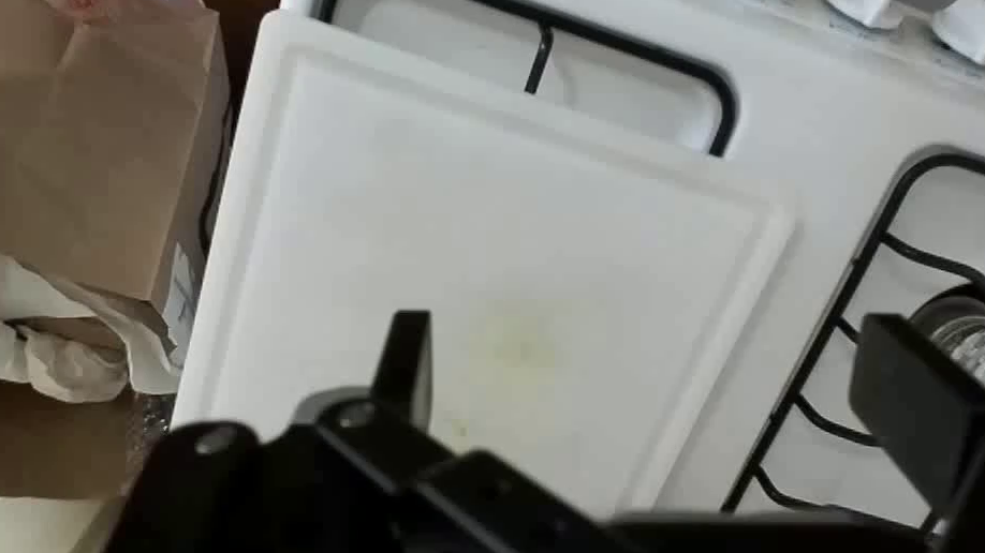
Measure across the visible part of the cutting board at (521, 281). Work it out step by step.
Actual size ≈ 28.6 cm
Edge pixels: (220, 214), (739, 331)
Size in the image = √((739 - 220)² + (331 - 214)²) = 532 px
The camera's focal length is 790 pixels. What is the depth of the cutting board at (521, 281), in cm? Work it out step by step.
Distance from the camera = focal length · actual size / size in the image = 790 · 28.6 / 532 = 42.5 cm
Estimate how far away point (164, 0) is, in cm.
64.4
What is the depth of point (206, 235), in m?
0.639
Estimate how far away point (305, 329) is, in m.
0.428
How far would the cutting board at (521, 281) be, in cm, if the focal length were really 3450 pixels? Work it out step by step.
Distance from the camera = focal length · actual size / size in the image = 3450 · 28.6 / 532 = 185.5 cm
